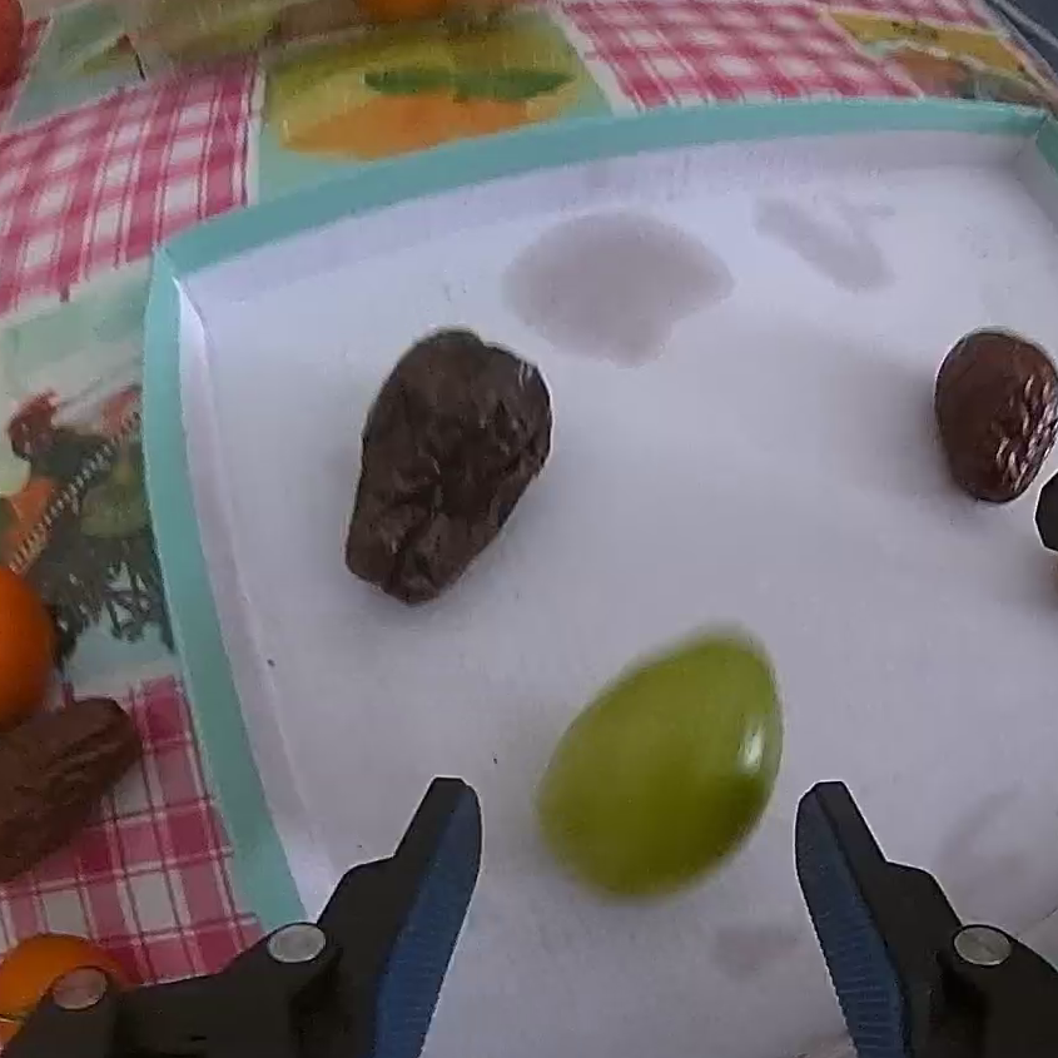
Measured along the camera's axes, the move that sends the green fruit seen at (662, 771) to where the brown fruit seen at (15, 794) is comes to 12.5 cm to the left, 1.1 cm down and 1.0 cm back.
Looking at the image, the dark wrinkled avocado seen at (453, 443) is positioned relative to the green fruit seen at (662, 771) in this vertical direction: up.
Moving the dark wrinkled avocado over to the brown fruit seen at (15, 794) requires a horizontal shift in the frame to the left.
